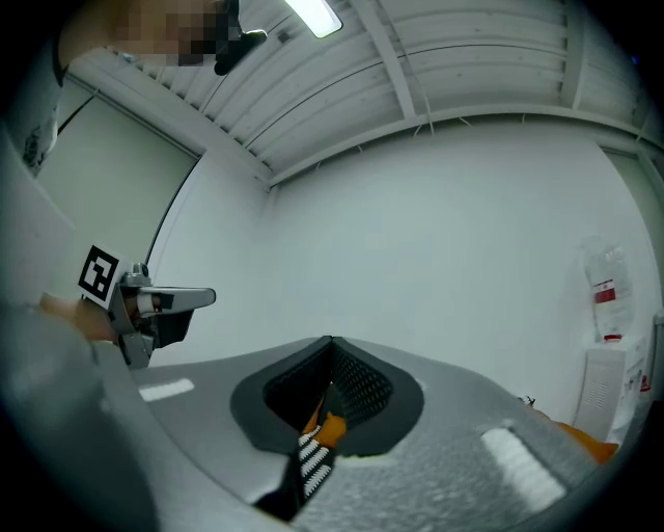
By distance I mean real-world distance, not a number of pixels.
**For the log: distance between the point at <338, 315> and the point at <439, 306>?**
0.60 m

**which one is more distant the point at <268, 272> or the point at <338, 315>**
the point at <268, 272>

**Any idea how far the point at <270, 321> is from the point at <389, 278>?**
1.07 m

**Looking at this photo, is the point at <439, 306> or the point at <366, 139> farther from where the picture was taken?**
the point at <366, 139>

